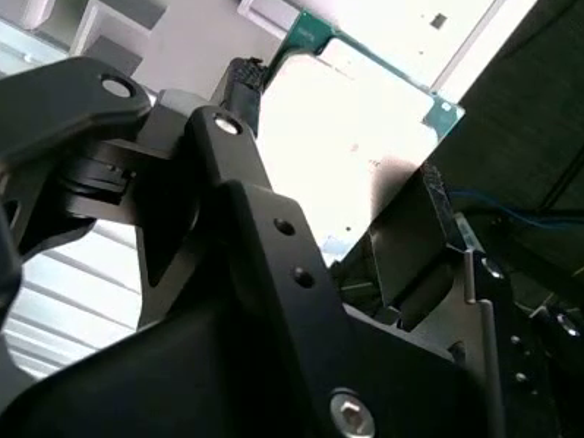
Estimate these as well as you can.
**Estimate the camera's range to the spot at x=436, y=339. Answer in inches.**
~4.5 in

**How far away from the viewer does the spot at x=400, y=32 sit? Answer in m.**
~0.341 m

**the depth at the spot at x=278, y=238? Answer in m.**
~0.088 m

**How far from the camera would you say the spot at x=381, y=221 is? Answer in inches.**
~6.3 in

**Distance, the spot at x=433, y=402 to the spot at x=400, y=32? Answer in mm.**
~290 mm

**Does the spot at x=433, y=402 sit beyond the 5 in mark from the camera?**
No

